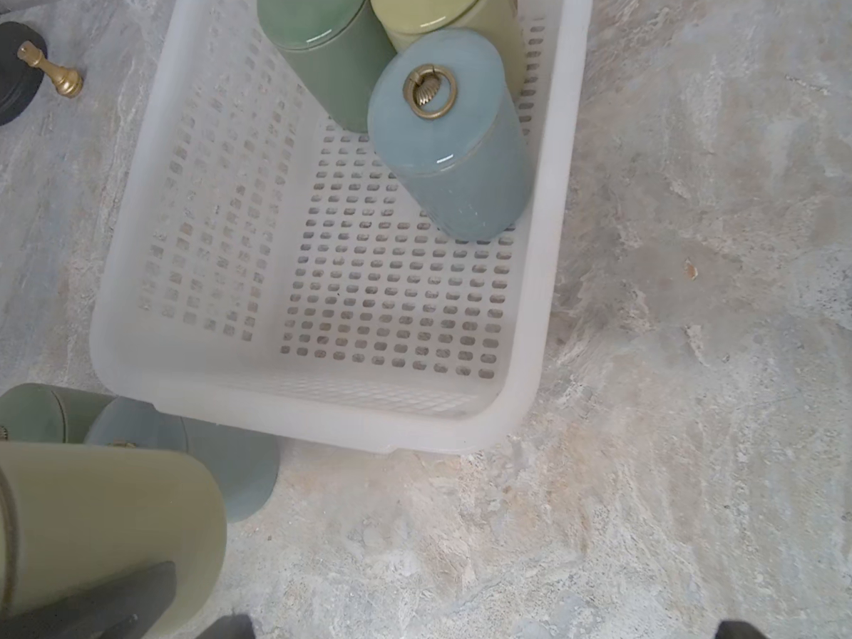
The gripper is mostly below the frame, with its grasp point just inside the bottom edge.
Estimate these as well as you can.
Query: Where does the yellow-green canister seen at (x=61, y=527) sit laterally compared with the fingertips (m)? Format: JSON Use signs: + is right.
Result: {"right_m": -0.129}
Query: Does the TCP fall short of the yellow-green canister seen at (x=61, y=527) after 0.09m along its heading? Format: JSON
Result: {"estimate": false}
